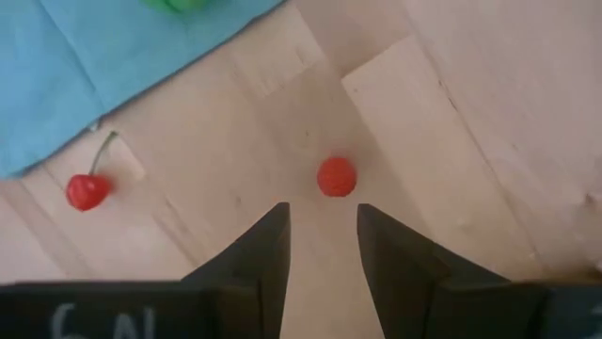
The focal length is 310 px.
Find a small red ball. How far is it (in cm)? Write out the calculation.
Position in the image: (337, 177)
Edge pixels: (317, 177), (356, 177)
Size in pixels = 356 − 317 = 39 px
Physical size ≈ 2.2 cm
Distance from the camera = focal length × physical size / size in pixels = 310 × 2.2 / 39 = 17.5 cm
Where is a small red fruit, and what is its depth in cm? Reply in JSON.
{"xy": [88, 186], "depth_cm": 20.5}
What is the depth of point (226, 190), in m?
0.204
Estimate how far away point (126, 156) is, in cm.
21.0
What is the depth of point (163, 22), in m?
0.179
